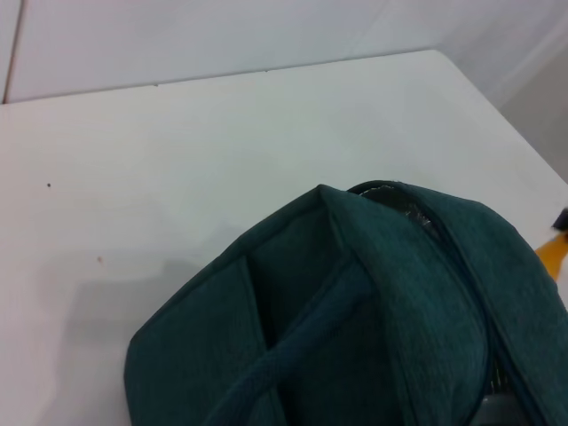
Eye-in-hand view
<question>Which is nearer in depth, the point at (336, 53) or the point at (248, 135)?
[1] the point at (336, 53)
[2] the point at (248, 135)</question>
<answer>2</answer>
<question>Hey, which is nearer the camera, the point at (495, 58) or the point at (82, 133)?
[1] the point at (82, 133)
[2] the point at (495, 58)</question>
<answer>1</answer>
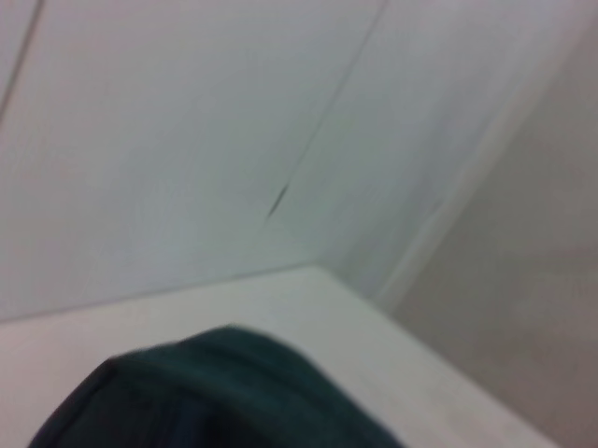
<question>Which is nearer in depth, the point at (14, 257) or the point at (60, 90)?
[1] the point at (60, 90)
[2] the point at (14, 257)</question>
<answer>1</answer>
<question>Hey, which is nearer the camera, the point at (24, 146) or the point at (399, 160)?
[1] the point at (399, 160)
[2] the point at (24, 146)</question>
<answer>2</answer>
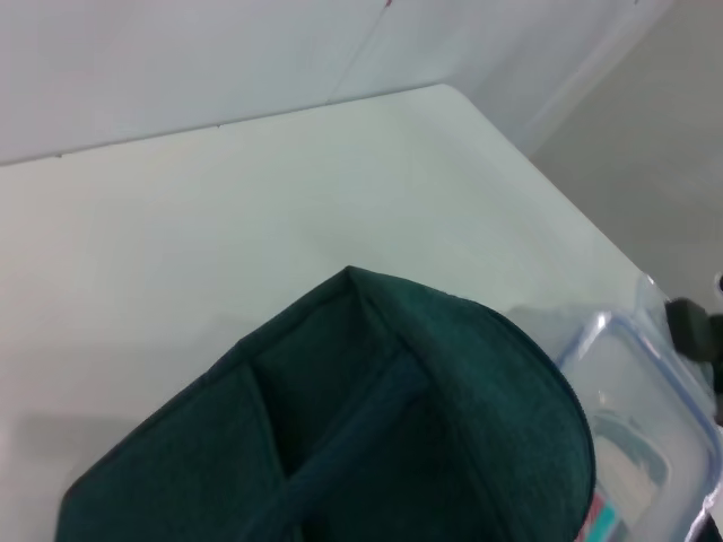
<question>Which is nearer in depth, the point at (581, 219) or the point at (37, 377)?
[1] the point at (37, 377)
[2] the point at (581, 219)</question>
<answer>1</answer>
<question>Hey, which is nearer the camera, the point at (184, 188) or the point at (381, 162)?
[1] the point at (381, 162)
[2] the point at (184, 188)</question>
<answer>2</answer>
